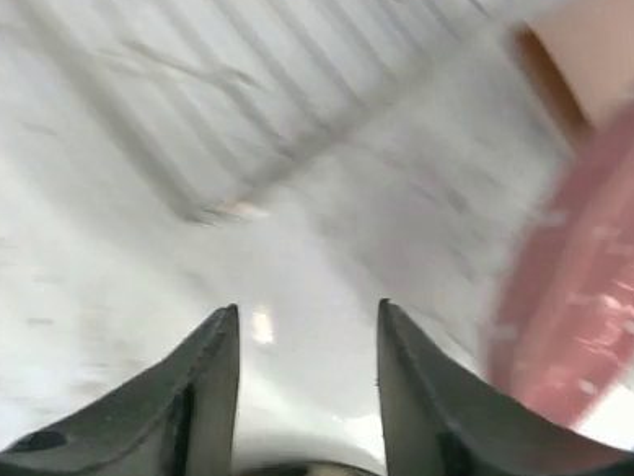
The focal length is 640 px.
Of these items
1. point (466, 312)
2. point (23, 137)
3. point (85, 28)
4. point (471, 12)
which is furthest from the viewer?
point (471, 12)

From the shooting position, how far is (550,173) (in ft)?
1.51

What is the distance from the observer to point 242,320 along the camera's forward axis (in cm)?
37.2

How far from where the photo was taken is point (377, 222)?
0.41 meters

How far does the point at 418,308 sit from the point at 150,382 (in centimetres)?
32.4

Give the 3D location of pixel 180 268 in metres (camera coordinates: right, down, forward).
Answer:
(-0.079, 0.017, 0.366)

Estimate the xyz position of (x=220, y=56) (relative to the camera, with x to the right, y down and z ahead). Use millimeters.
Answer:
(-60, -114, 400)

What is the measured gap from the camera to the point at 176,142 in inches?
14.97

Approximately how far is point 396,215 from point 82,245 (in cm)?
19.4

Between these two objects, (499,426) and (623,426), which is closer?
(499,426)

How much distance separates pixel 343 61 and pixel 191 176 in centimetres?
13.1

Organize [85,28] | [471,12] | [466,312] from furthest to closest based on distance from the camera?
[471,12] → [466,312] → [85,28]

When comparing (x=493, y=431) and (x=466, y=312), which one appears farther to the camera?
(x=466, y=312)

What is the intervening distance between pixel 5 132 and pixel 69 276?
0.09m

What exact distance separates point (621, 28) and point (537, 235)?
0.29 metres

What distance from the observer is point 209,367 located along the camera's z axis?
4.07 inches

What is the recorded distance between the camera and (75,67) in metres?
0.37

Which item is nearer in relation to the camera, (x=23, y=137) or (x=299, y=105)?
(x=23, y=137)

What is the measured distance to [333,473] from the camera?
0.36 m

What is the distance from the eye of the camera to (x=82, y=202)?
1.169ft

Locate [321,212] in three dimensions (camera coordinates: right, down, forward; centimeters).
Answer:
(0.3, -1.6, 40.0)

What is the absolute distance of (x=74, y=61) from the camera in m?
0.37

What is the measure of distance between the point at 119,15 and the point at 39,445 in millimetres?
362
